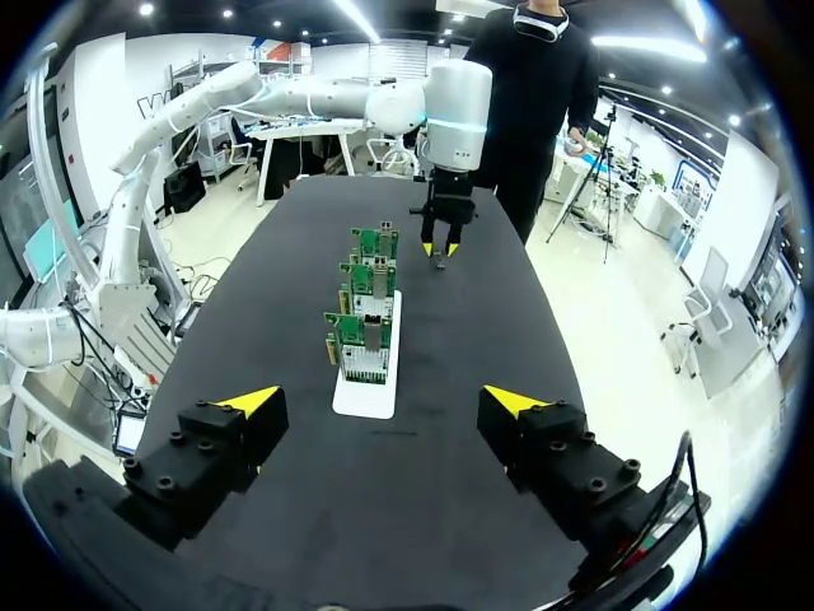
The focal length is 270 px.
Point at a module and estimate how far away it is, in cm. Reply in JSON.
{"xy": [358, 343], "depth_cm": 26.4}
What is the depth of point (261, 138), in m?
1.900
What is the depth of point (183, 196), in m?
2.335
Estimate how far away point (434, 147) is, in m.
0.383
